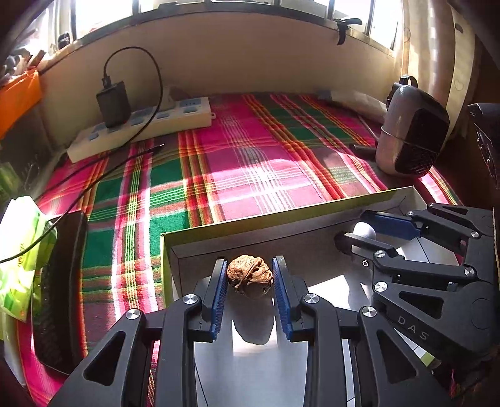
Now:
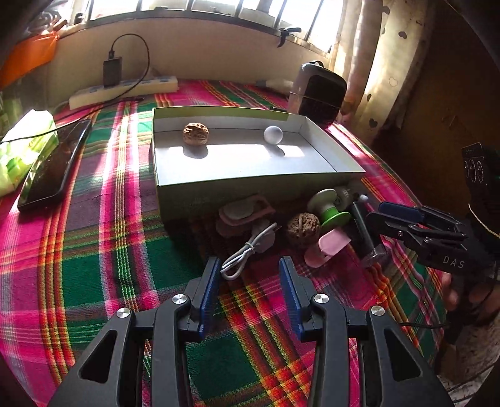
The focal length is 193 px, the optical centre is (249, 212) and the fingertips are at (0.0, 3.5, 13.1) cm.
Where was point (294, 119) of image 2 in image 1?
[398, 194]
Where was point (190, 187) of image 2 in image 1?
out of view
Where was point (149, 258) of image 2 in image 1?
out of view
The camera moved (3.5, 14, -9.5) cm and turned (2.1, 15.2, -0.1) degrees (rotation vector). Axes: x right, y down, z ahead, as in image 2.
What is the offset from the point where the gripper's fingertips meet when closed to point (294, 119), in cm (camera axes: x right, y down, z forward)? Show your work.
Match in image 1: (398, 194)
Lens distortion: too large to triangulate
Depth ≈ 28.4 cm
Right of the camera ≈ 7.3 cm
Down from the camera ≈ -15.3 cm
Offset = (right, down, depth) − fingertips = (7.3, -15.3, 28.4) − (0.0, 3.5, 13.1) = (7.3, -18.8, 15.3) cm
Would the fingertips close on that exact spot? no
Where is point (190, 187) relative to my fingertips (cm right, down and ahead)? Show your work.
Match in image 1: out of view, so can't triangulate
Depth ≈ 12.2 cm
Right of the camera ≈ -3.9 cm
Down from the camera ≈ -1.7 cm
Offset = (right, down, depth) − fingertips = (-3.9, -1.7, 12.2) − (0.0, 3.5, 13.1) = (-3.9, -5.2, -0.9) cm
Would the fingertips close on that exact spot? no
